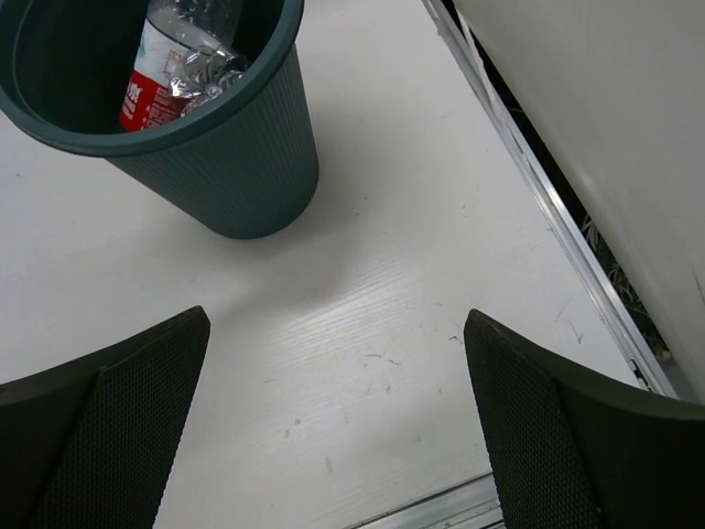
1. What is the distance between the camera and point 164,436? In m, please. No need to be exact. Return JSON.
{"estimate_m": 0.12}
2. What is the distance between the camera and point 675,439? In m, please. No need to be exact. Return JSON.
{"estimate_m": 0.05}
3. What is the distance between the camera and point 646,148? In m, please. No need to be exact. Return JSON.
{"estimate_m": 0.39}
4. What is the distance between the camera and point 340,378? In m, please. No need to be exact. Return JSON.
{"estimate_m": 0.45}
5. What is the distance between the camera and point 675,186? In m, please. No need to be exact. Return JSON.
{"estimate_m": 0.38}
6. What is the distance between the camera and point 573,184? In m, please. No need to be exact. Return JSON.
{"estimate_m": 0.50}
